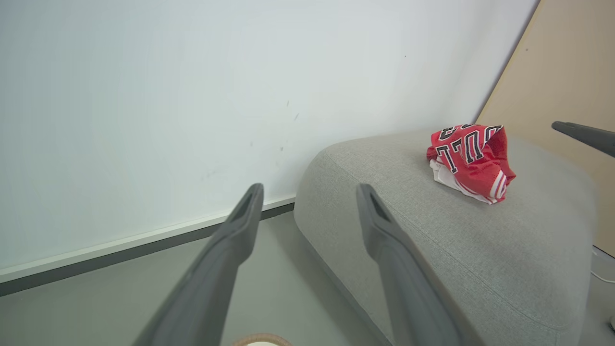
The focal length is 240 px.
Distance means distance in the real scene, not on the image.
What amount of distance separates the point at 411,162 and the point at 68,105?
63.4 centimetres

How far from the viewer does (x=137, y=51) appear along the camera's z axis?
0.360 m

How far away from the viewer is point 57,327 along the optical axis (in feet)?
1.306

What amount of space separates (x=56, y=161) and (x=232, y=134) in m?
0.311

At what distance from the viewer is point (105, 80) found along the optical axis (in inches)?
14.00

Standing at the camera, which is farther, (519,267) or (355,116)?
(355,116)

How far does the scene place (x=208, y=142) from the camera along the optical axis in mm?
517

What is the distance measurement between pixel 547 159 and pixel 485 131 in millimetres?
427

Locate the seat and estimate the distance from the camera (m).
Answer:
(433, 231), 0.380 m

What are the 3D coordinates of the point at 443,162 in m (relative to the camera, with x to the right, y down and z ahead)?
(0.265, -0.041, 0.456)

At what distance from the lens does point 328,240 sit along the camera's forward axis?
1.684ft

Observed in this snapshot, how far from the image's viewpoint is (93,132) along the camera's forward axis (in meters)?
0.384

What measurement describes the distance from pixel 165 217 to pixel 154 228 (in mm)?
36

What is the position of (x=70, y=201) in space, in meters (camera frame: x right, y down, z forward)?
(-0.450, 0.034, 0.418)

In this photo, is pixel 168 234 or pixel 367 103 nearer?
pixel 168 234

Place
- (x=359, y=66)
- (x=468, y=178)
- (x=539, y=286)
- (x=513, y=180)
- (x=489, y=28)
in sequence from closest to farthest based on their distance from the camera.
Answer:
(x=539, y=286) < (x=468, y=178) < (x=513, y=180) < (x=359, y=66) < (x=489, y=28)

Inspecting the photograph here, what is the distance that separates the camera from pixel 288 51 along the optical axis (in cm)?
50.7

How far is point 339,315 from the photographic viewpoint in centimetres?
55.6

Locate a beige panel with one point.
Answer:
(567, 72)
